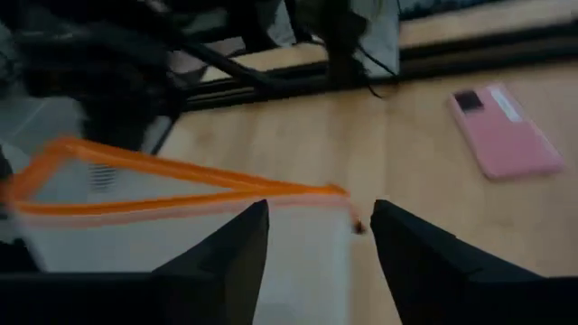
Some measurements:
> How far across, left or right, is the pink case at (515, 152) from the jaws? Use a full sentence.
The TCP must translate sideways to align with the pink case at (515, 152), by 243 mm to the right.
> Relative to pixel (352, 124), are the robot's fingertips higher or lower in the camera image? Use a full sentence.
The robot's fingertips are lower in the camera image.
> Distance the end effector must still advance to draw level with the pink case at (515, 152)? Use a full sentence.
The forward distance from the fingertips along the approach axis to the pink case at (515, 152) is 218 mm.
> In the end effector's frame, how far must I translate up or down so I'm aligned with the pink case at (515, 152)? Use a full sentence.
In the end effector's frame, the vertical correction needed to align with the pink case at (515, 152) is 48 mm down.
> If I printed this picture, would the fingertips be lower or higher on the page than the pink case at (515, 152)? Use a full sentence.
The fingertips are lower in the picture.
